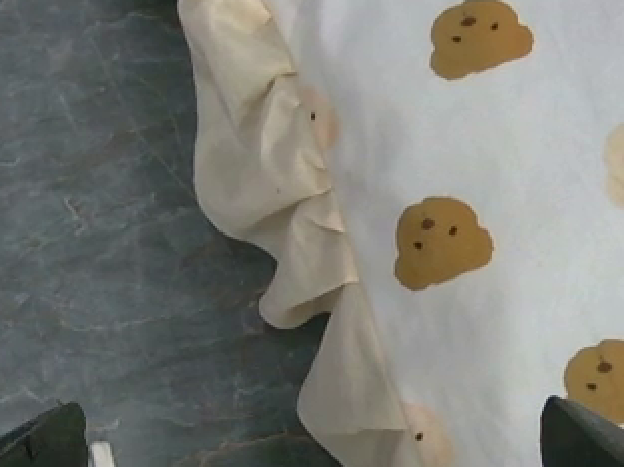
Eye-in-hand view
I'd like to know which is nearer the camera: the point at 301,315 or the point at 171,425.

The point at 301,315 is nearer.

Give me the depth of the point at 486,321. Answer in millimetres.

It's 292 mm away.

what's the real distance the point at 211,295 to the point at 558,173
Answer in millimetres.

Around 228 mm.

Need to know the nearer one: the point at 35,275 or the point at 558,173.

The point at 558,173, it seems.

